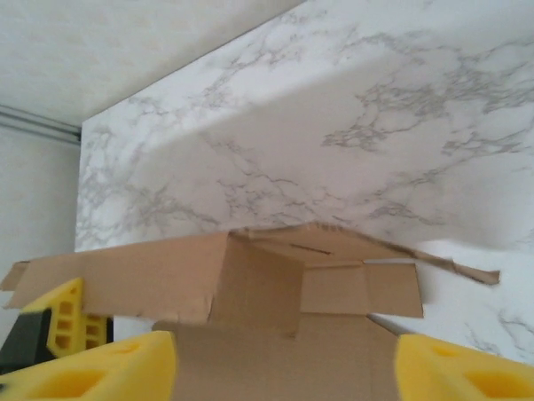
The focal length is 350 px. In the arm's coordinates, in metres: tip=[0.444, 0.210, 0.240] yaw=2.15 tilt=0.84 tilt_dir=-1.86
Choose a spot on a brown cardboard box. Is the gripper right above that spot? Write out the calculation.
Brown cardboard box: at (243, 283)
Spot straight below the gripper: (456, 303)
Gap right in the picture ≈ -0.065 m
Gap up in the picture ≈ 0.016 m
Picture right, in the arm's axes = (cos(yaw), sin(yaw)) = (cos(2.15), sin(2.15)) = (-0.547, 0.837)
Picture up, in the arm's axes = (-sin(yaw), cos(yaw)) = (-0.837, -0.547)
Move = gap right × picture right + gap up × picture up = -0.065 × (-0.547, 0.837) + 0.016 × (-0.837, -0.547) = (0.022, -0.063) m
New position = tip + move = (0.444, 0.210) + (0.022, -0.063) = (0.466, 0.147) m
Length of the move = √(0.022² + (-0.063)²) = 0.067 m
Lined up (within 0.02 m)? 0.067 ≥ 0.02, so no
